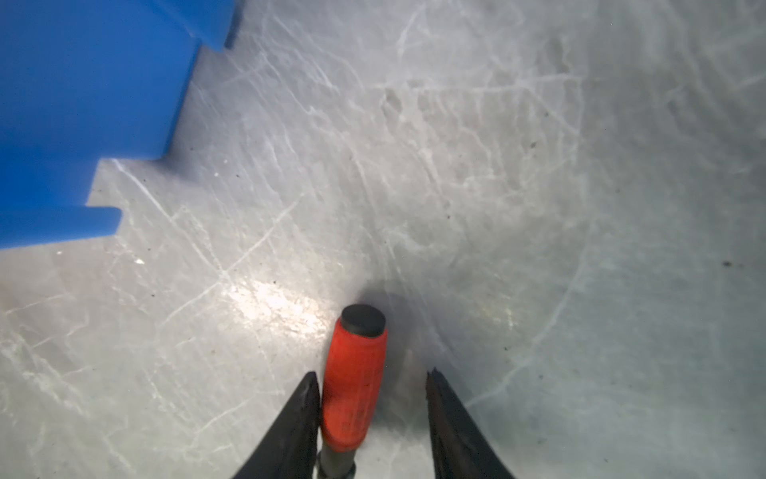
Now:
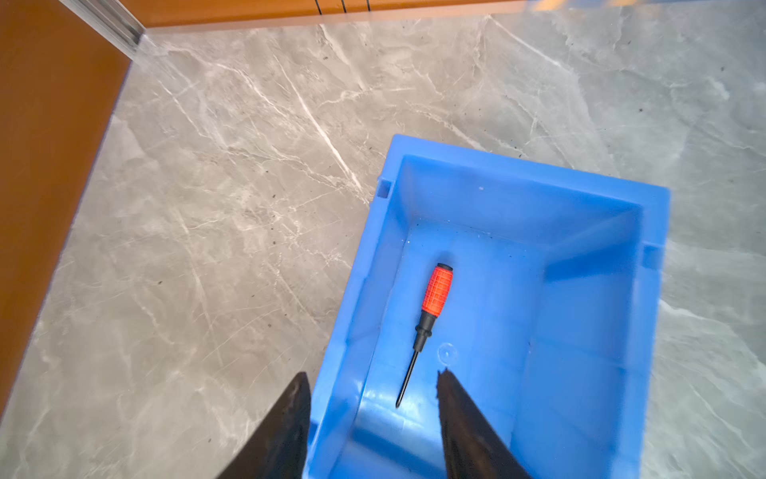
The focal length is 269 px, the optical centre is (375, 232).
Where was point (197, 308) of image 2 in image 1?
out of view
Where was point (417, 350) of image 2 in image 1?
out of view
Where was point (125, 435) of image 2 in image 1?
out of view
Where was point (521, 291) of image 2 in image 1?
out of view
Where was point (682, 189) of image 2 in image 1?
out of view
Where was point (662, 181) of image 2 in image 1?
out of view
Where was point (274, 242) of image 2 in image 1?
out of view
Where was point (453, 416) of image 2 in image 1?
on the gripper
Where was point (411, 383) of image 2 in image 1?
out of view
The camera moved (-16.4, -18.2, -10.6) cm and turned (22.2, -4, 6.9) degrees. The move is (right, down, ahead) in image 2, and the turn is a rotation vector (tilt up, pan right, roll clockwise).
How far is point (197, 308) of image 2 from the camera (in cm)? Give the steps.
Match in image 1: out of view, so can't triangulate
Depth ≈ 29.7 cm
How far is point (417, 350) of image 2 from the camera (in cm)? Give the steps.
Match in image 1: out of view, so can't triangulate
Depth ≈ 23.8 cm
